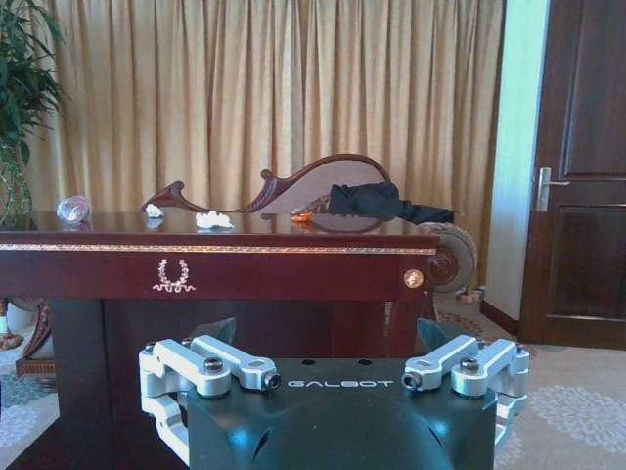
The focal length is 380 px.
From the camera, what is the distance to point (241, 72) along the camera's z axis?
2.754 meters

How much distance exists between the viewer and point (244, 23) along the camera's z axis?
2.717 meters

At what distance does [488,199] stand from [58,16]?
11.197 feet

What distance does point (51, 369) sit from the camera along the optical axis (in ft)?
5.093

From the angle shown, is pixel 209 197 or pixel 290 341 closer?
pixel 290 341

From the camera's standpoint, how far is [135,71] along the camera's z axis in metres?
2.733

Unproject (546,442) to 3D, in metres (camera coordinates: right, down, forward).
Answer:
(0.840, 0.729, 1.343)

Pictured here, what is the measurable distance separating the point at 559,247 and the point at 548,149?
1.751 feet

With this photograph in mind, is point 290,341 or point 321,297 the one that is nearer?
point 321,297

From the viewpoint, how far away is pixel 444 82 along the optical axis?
111.71 inches

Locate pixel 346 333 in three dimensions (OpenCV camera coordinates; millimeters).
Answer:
(127, 329, 1306)

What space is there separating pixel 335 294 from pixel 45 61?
2.992m

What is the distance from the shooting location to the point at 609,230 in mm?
2007

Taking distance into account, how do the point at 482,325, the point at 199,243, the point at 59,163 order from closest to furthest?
the point at 199,243 → the point at 482,325 → the point at 59,163

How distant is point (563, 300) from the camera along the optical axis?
2.103m

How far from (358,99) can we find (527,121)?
1.176m

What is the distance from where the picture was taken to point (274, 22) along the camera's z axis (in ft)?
8.920
